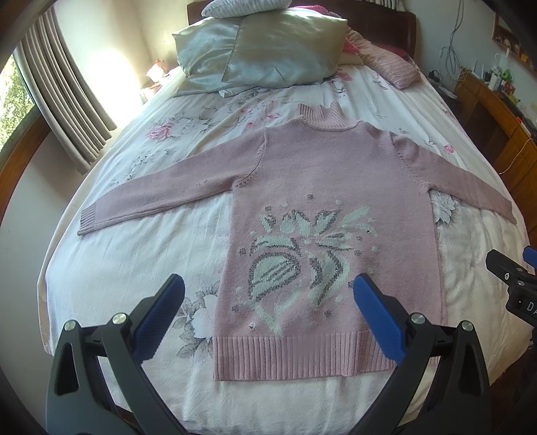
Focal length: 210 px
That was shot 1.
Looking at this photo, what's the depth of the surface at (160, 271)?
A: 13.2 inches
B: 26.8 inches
A
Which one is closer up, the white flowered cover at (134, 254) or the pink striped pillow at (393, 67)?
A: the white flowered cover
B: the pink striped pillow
A
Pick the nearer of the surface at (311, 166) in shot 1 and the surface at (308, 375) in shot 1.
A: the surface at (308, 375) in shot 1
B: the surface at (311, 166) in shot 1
A
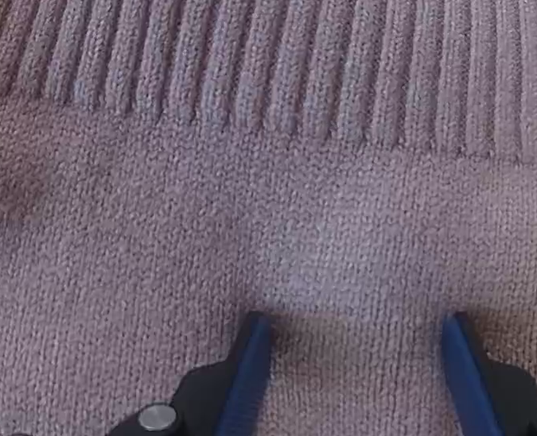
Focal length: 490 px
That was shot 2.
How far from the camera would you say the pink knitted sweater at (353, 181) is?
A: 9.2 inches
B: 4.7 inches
B
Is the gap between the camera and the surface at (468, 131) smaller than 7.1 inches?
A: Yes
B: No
A
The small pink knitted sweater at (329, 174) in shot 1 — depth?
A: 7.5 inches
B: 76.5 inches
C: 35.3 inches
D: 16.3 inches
D
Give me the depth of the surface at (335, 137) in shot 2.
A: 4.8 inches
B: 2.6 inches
A
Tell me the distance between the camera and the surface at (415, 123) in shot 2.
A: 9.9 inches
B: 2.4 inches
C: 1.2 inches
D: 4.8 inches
D
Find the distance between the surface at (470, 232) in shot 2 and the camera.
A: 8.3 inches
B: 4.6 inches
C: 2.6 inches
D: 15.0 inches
B
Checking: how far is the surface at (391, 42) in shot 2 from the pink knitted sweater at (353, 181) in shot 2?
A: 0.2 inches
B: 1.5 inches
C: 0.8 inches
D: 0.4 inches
B
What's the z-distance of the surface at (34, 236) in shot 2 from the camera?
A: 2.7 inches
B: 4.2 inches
B
